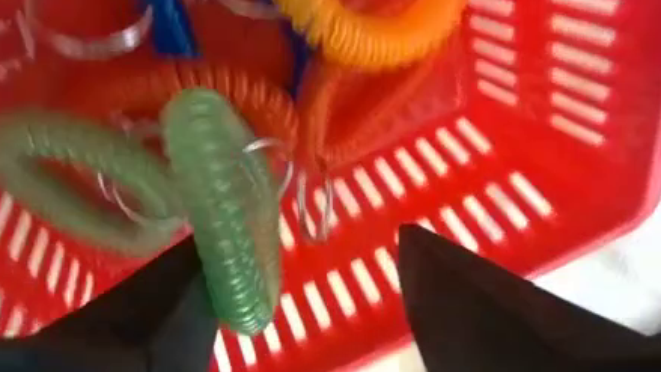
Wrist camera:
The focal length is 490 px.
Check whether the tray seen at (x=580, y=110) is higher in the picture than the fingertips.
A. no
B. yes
B.
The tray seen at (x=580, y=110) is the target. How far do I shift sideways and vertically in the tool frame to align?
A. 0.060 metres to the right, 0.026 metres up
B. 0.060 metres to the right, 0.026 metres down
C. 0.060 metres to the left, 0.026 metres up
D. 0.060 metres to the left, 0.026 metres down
A.
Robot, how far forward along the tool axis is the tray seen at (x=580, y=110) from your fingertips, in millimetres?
14 millimetres
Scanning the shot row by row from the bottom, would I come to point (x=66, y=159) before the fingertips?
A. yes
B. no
B.
